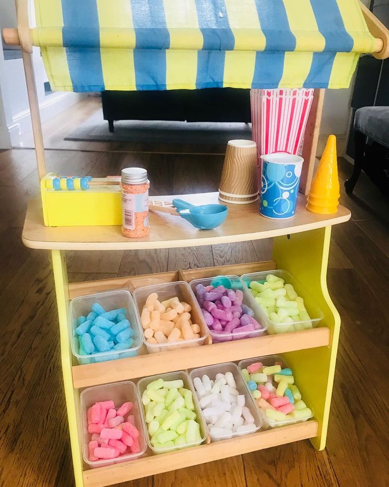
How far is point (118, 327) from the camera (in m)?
0.984
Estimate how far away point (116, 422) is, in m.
1.007
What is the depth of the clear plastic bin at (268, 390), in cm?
122.5
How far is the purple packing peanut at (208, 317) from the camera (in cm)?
102.3
